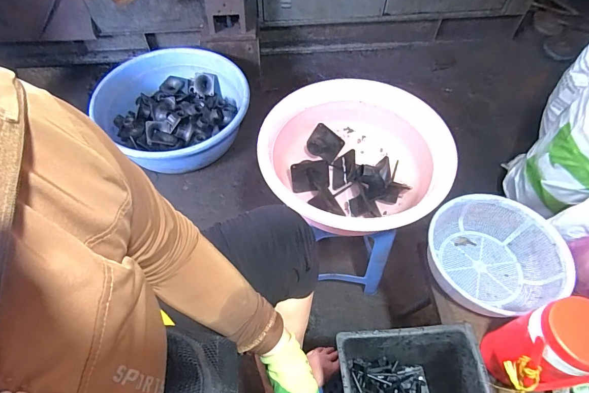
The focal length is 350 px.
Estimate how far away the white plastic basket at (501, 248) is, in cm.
74.0
